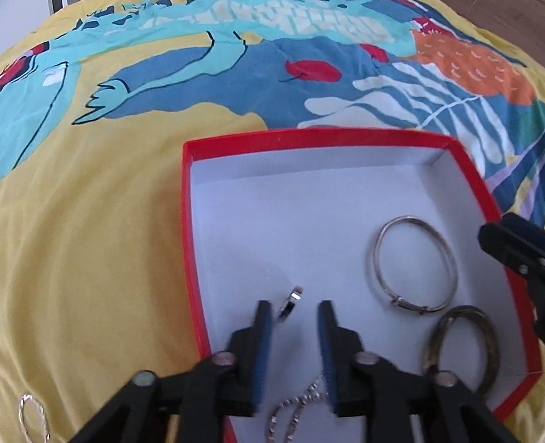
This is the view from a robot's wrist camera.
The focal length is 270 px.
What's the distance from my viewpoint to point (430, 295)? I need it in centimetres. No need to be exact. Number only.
14
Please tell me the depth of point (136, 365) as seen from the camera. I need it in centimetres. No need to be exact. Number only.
11
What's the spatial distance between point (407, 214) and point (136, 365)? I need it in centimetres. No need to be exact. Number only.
19
